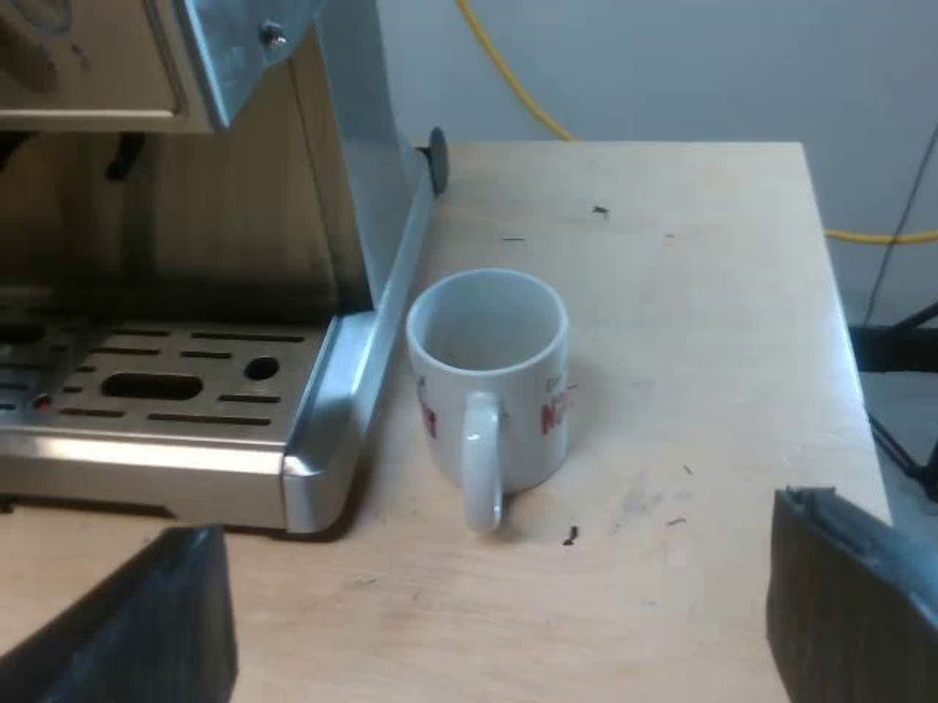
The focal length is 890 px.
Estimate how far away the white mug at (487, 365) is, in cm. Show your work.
Real span ≈ 13.9 cm
Opposite edges: (486, 268), (491, 530)
Span in the image = sqrt((491 - 486)^2 + (530 - 268)^2) = 262 px
Depth = focal length * real span / span in the image = 890 * 13.9 / 262 = 47.2 cm
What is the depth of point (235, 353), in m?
0.501
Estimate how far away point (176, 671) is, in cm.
9.6
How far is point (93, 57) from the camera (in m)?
0.321
